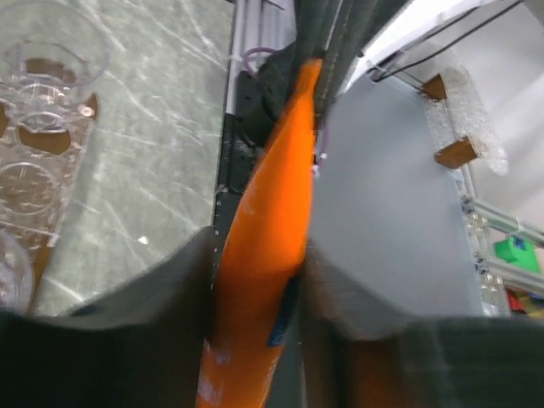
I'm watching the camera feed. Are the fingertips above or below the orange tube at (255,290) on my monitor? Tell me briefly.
In the camera image, the fingertips are above the orange tube at (255,290).

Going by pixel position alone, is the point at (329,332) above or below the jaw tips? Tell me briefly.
In the photo, the point at (329,332) is below the jaw tips.

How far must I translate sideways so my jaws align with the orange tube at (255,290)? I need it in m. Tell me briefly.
0.002 m to the right.

